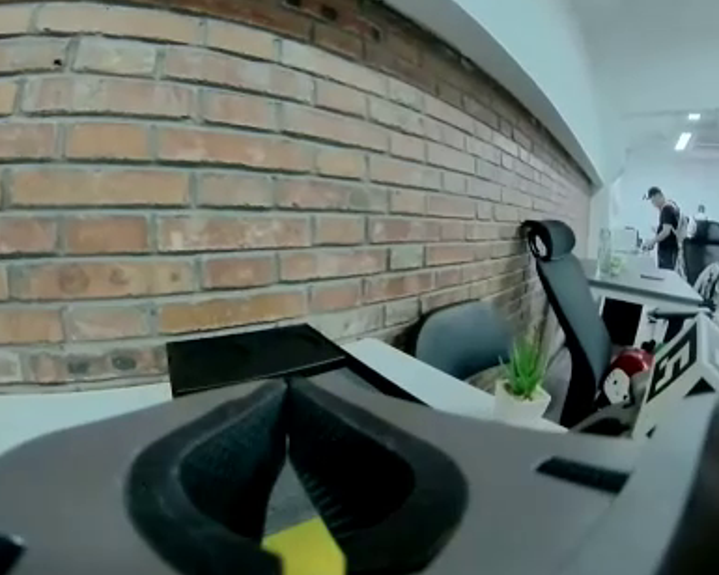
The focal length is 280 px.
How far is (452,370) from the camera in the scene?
2.174ft

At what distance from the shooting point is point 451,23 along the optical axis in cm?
45.6

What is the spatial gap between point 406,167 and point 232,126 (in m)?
0.359

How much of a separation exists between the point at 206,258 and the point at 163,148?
6.15 inches

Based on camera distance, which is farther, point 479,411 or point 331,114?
point 331,114

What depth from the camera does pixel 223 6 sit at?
9.85 inches

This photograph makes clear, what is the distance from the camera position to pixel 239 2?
0.263m

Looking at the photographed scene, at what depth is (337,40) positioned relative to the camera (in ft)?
1.264

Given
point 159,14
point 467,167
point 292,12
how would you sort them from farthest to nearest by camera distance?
point 467,167 > point 292,12 > point 159,14

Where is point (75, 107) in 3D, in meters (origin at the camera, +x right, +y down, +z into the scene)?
(-0.317, -0.204, 0.175)

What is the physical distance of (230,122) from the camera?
0.310 metres

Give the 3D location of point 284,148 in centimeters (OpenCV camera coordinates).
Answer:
(-10.4, -20.5, 37.2)

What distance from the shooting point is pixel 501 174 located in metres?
0.861

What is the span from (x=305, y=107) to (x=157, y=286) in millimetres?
346

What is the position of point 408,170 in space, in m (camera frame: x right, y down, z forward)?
(0.107, -0.235, 0.557)

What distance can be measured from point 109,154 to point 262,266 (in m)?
0.256

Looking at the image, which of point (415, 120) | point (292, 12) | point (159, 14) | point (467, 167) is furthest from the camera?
point (467, 167)

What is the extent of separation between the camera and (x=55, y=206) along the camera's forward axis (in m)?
0.191

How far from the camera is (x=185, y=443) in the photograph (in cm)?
6.0

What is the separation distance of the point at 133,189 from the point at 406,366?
479 mm

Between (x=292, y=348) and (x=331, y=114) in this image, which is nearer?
(x=292, y=348)

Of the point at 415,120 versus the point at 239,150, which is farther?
the point at 415,120

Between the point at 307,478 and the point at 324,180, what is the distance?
0.413 metres
